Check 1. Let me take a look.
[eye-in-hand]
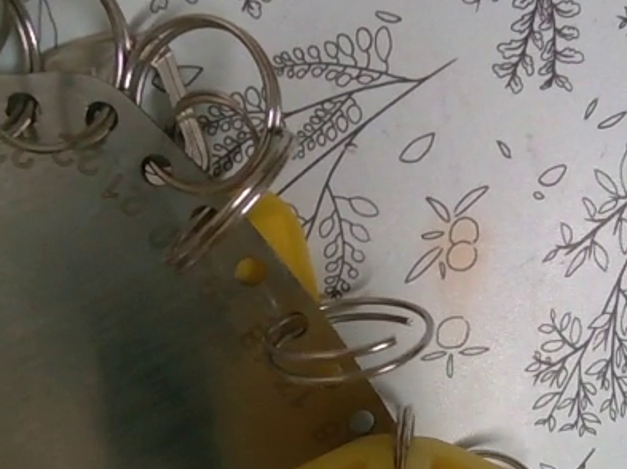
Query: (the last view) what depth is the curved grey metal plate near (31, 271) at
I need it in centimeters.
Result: Roughly 8.9 centimetres from the viewpoint.
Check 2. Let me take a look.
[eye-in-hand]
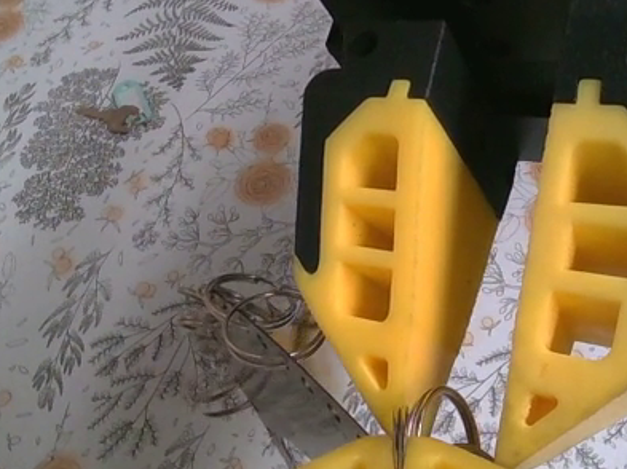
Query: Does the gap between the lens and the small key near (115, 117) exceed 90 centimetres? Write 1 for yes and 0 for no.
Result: 0
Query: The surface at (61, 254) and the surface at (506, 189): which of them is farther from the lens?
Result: I think the surface at (61, 254).
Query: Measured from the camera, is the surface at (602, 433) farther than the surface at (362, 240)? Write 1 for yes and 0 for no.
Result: 1
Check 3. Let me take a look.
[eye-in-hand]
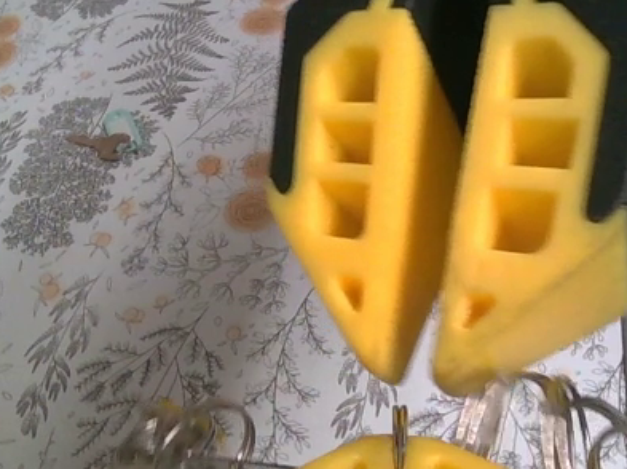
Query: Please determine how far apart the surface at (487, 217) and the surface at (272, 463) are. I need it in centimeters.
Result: The distance is about 28.9 centimetres.
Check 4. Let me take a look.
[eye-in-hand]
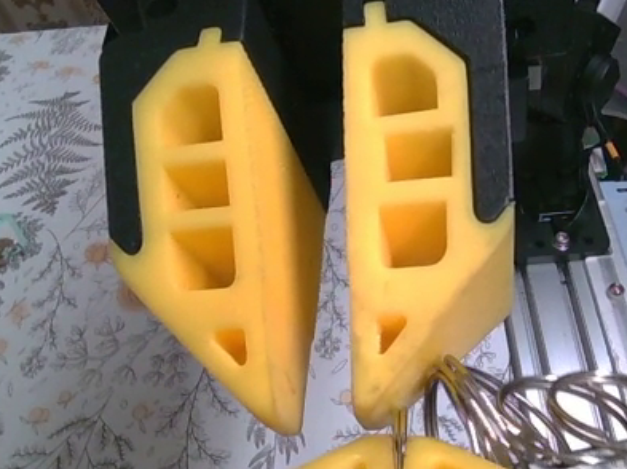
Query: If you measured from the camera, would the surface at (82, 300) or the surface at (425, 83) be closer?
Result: Pretty sure it's the surface at (425, 83).
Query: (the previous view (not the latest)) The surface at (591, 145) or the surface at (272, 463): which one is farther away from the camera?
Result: Farther: the surface at (272, 463)
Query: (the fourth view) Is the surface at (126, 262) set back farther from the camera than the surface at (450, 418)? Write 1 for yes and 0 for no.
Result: 0
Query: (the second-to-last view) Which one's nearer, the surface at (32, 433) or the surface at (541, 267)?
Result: The surface at (541, 267) is in front.
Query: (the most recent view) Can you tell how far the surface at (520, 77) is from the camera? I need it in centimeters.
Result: It's about 13.8 centimetres away.
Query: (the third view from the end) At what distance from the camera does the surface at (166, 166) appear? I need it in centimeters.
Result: I'd estimate 46.7 centimetres.
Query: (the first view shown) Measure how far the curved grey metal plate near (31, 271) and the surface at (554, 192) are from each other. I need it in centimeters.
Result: Close to 8.0 centimetres.
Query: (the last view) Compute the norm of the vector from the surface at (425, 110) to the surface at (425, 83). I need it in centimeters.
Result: I get 0.6 centimetres.
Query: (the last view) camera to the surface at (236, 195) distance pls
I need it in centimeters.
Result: Its depth is about 10.2 centimetres.
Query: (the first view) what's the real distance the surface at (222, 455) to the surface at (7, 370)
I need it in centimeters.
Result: Around 3.2 centimetres, point to point.
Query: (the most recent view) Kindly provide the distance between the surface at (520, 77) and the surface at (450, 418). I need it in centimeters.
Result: Somewhere around 28.1 centimetres.
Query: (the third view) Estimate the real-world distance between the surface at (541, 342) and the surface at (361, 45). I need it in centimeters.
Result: 6.0 centimetres or so.
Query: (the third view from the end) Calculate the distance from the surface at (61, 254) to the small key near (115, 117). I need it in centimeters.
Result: approx 12.1 centimetres
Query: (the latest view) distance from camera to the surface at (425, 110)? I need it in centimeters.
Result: Approximately 10.4 centimetres.
